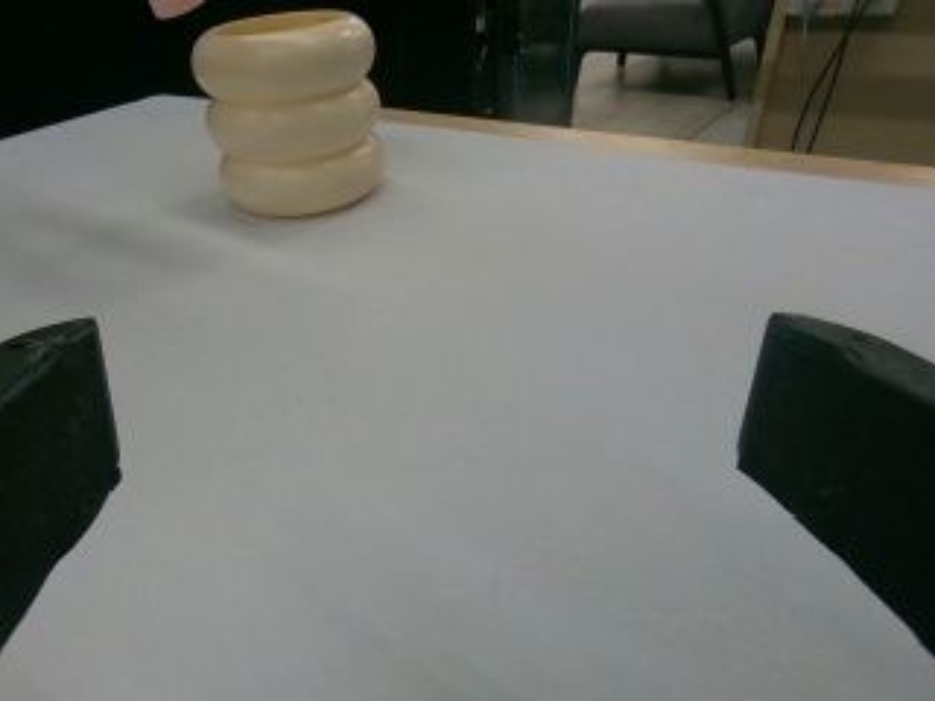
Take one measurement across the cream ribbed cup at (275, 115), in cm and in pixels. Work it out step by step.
True span ≈ 9.7 cm
Opposite edges: (206, 120), (378, 110)
Span in pixels = √((378 − 206)² + (120 − 110)²) = 172 px
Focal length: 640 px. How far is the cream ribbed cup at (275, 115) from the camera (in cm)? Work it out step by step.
Distance from the camera = focal length × true span / span in pixels = 640 × 9.7 / 172 = 36.1 cm
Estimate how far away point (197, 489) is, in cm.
19.9
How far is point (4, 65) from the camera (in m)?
0.77
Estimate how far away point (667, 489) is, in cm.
18.1
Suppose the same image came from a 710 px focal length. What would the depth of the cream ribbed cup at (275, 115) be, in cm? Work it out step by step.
Distance from the camera = focal length × true span / span in pixels = 710 × 9.7 / 172 = 40.0 cm
